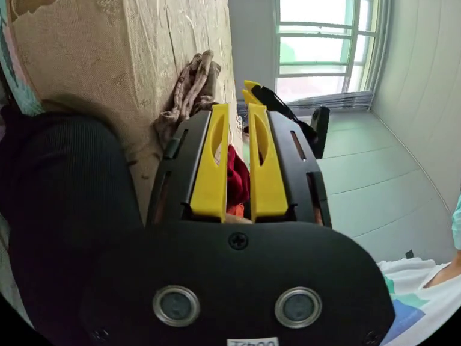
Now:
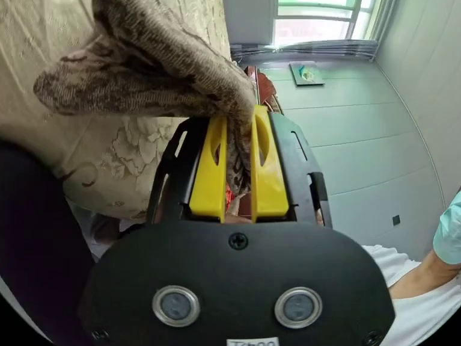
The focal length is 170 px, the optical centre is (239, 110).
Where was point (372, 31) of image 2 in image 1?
[366, 82]
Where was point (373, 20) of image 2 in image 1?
[366, 71]
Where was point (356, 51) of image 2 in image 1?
[353, 103]
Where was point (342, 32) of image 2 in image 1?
[338, 86]
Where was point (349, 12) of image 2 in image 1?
[343, 67]
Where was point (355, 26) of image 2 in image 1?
[350, 80]
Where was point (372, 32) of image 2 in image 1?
[367, 83]
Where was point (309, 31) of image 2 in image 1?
[308, 88]
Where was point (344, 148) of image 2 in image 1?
[349, 195]
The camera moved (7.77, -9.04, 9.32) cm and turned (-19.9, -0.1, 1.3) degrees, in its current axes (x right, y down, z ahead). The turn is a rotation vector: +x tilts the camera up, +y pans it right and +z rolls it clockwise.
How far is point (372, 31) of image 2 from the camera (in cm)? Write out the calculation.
Same point in image 1: (366, 82)
Lens distortion: too large to triangulate
Estimated depth ≈ 254.7 cm
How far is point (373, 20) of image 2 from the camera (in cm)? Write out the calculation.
Same point in image 1: (366, 71)
Lens distortion: too large to triangulate
Estimated depth ≈ 241.3 cm
